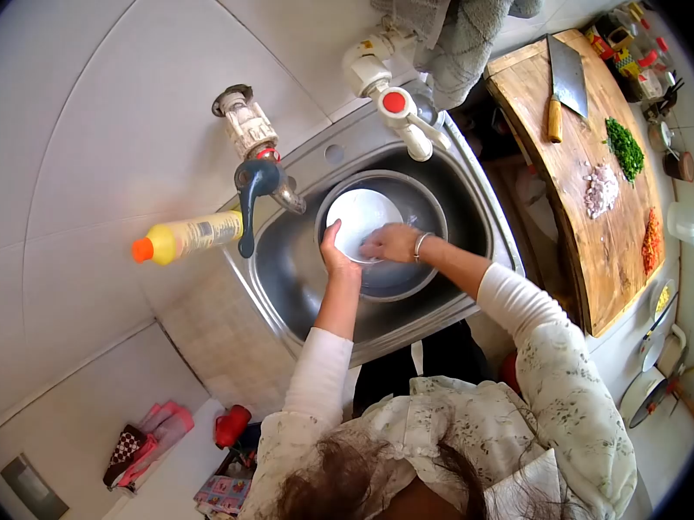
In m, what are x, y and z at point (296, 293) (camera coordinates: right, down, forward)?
(-0.112, 0.074, 0.580)

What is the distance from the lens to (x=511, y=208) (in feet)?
3.141

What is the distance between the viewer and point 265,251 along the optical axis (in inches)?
20.20

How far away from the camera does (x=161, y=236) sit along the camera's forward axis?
27.1 cm

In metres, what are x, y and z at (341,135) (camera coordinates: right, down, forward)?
(-0.006, -0.204, 0.405)

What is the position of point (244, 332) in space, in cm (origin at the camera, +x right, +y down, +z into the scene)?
(-58.5, 41.5, 141.8)

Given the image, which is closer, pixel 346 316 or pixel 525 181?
pixel 346 316

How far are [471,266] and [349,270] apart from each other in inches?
8.12

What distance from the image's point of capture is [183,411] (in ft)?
3.981

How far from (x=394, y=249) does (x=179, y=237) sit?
1.051 feet

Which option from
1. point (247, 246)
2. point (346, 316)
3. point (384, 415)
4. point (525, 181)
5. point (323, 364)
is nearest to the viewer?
point (247, 246)

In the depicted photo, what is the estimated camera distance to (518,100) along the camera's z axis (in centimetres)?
36.0

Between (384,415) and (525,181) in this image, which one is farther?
(525,181)

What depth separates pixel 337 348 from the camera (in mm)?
393

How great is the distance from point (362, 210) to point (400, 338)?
0.268 meters

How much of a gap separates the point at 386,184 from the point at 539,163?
32.2 cm

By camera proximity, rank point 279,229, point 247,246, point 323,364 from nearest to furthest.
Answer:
point 247,246
point 323,364
point 279,229

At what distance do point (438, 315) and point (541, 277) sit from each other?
0.890 m

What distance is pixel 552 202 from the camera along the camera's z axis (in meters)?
0.432

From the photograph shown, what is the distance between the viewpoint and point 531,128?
36.9 centimetres

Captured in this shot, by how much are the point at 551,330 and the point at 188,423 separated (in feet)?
5.805

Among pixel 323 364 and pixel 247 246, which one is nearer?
pixel 247 246

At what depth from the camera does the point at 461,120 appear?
87.7 cm
